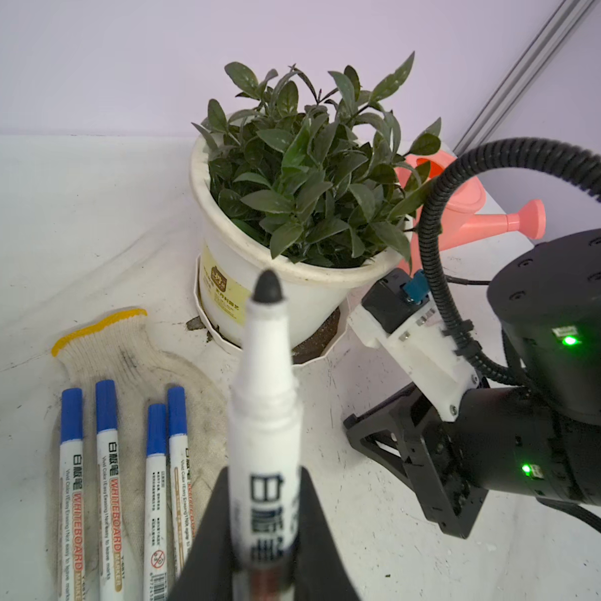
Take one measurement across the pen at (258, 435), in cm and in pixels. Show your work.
True size ≈ 1.2 cm
Opposite edges: (228, 435), (300, 435)
Size in pixels = 300 − 228 = 72 px
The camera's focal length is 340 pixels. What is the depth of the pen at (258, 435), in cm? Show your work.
Distance = focal length × true size ÷ size in pixels = 340 × 1.2 ÷ 72 = 5.7 cm
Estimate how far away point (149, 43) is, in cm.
36.6
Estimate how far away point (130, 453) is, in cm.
24.6
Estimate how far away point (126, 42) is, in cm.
35.7
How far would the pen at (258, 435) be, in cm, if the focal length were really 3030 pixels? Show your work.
Distance = focal length × true size ÷ size in pixels = 3030 × 1.2 ÷ 72 = 50.5 cm
